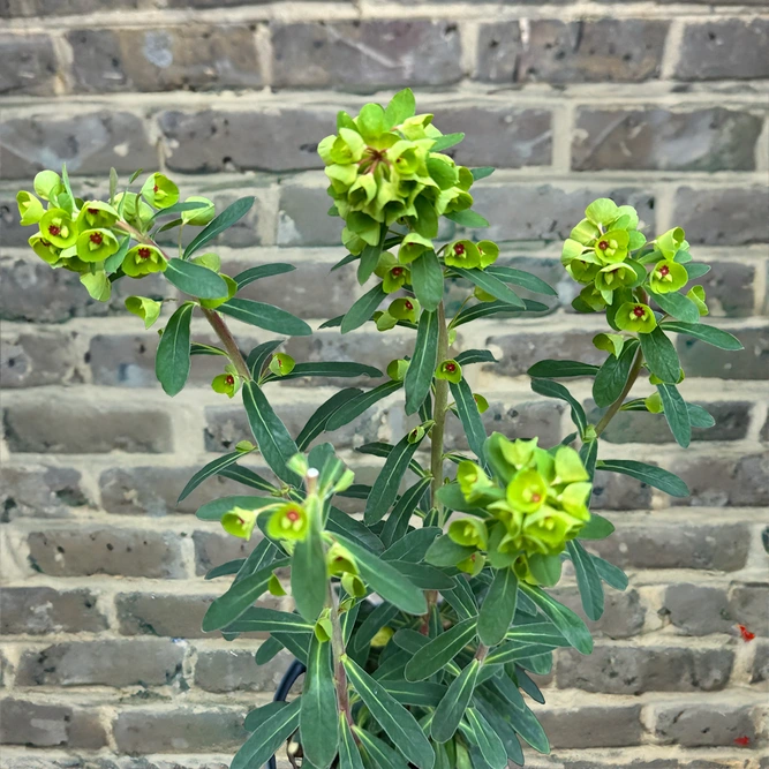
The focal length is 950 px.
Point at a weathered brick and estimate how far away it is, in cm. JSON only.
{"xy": [367, 54], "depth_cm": 108.6}
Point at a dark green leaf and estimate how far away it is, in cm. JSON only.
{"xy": [174, 351], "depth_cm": 76.9}
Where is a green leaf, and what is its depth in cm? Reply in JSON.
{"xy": [422, 362], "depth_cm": 77.7}
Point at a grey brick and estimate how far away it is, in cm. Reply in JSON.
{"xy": [164, 59], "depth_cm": 108.9}
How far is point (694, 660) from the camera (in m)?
1.368
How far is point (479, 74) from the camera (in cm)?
109.4
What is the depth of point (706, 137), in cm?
111.5
